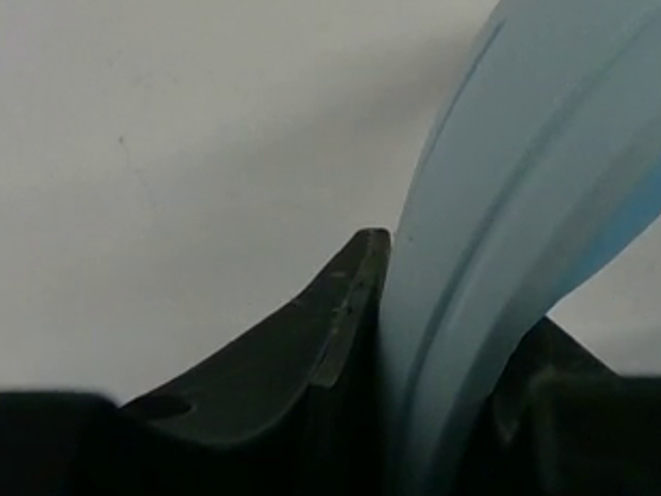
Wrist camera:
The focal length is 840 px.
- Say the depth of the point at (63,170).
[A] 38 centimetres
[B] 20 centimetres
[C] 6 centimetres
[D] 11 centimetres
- [A] 38 centimetres
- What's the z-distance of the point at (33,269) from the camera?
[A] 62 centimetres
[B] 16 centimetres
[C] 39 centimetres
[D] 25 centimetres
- [C] 39 centimetres
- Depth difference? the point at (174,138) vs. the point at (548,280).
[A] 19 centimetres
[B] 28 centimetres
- [B] 28 centimetres
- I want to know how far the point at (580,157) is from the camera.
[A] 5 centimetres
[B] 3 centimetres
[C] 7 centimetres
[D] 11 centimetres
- [C] 7 centimetres
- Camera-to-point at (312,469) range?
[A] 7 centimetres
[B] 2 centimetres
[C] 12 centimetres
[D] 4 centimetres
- [A] 7 centimetres
